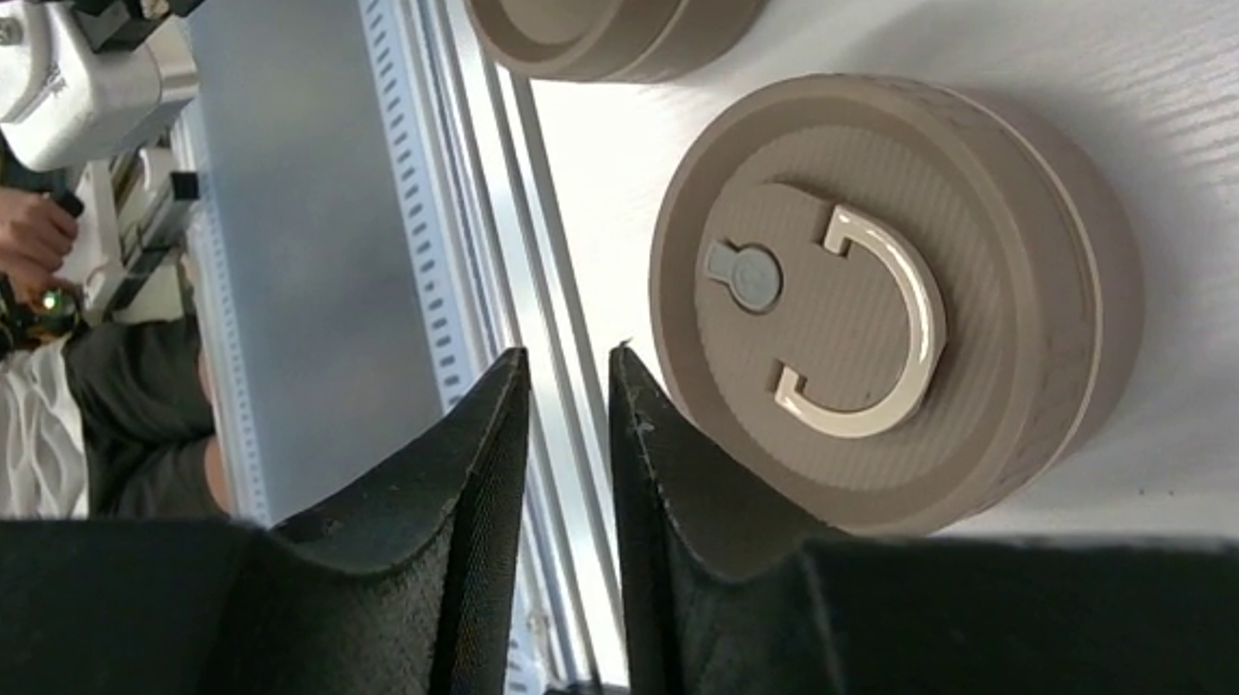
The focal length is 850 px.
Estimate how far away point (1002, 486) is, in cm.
17.9
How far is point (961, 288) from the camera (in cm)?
18.2
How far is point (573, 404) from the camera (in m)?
0.388
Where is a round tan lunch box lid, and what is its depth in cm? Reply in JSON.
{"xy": [899, 266], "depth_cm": 18.8}
